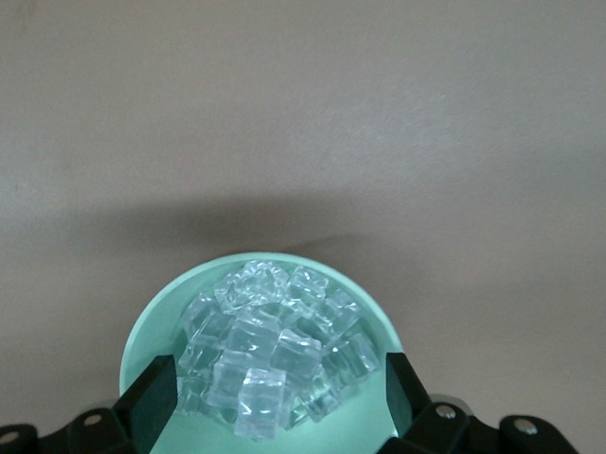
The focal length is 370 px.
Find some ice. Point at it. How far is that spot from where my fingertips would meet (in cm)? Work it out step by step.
Where the fingertips would meet: pixel (281, 361), depth ≈ 16.4 cm
Ice: pixel (261, 392), depth ≈ 19.9 cm
Forward = object depth - fingertip depth = 19.9 - 16.4 = 3.5 cm
Right of the fingertips ≈ -1.3 cm
Down from the fingertips ≈ 3.0 cm
Straight-line distance = √(forward² + right² + down²) = √(3.5² + (-1.3)² + 3.0²) = 4.8 cm
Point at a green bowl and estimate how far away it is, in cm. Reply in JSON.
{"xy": [361, 426], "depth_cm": 19.2}
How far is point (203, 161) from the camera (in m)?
0.209
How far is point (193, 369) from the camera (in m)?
0.197
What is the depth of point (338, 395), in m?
0.200
